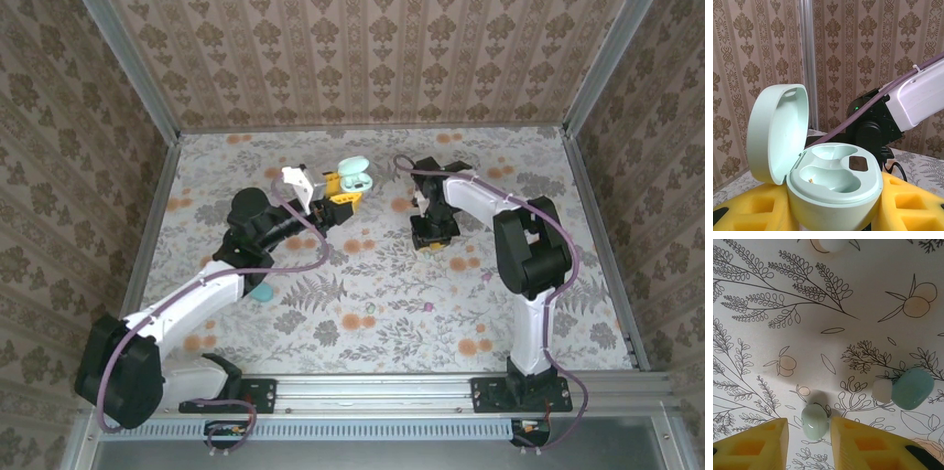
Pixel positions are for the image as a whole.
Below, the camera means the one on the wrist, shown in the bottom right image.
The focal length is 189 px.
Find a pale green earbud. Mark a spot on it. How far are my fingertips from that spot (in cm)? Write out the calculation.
Where the fingertips would meet: at (809, 425), depth ~ 9.3 cm
Pale green earbud: at (814, 424), depth ~ 10.4 cm
Ahead = object depth - fingertip depth = 10.4 - 9.3 = 1.1 cm
Right of the fingertips ~ 0.3 cm
Down from the fingertips ~ 0.3 cm
Total distance = sqrt(ahead**2 + right**2 + down**2) = sqrt(1.1**2 + 0.3**2 + 0.3**2) = 1.2 cm
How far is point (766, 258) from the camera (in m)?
0.078
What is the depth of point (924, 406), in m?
0.104
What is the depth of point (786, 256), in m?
0.077
